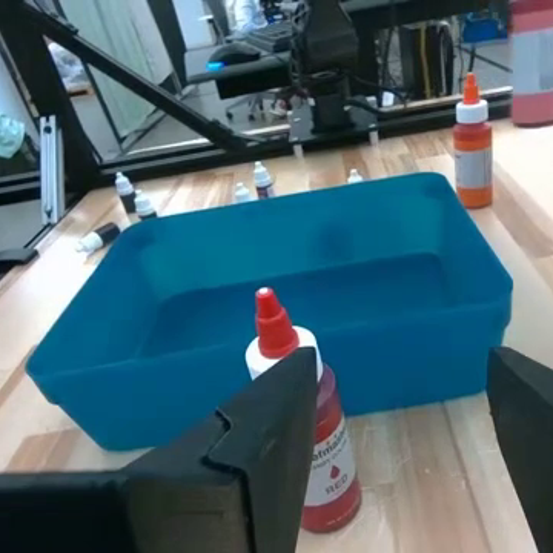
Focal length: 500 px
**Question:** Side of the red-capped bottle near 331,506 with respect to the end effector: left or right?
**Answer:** left

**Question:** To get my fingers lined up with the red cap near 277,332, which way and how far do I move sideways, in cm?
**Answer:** left 3.5 centimetres

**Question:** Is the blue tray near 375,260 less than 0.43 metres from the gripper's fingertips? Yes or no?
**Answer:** yes

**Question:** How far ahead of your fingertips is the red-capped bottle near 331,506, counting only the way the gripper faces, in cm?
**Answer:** around 7.2 centimetres

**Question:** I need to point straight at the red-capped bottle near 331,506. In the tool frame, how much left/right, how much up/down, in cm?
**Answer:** left 2.0 centimetres and down 11.2 centimetres

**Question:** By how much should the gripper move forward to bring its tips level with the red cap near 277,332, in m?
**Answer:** around 0.054 metres

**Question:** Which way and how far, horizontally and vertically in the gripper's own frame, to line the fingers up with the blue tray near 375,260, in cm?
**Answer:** right 0.9 centimetres and down 7.8 centimetres

